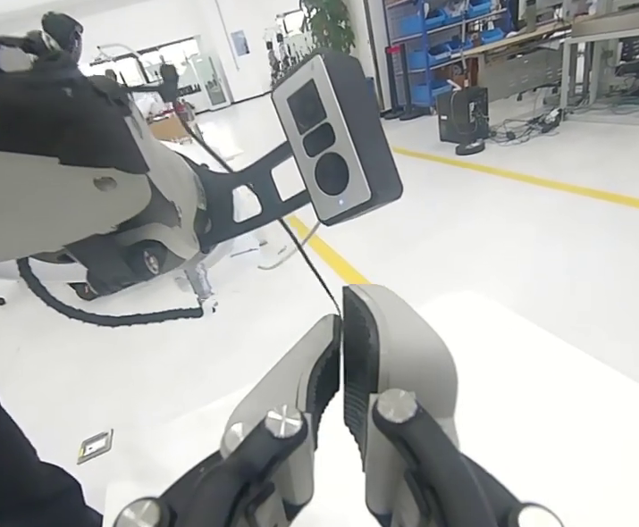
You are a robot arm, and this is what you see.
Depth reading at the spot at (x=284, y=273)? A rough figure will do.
2.4 m.
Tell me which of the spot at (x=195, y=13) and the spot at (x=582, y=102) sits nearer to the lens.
The spot at (x=582, y=102).
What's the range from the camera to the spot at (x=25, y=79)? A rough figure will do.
0.1 m.
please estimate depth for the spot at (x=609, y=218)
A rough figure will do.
2.0 m.
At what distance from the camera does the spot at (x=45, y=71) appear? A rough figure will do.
0.1 m.
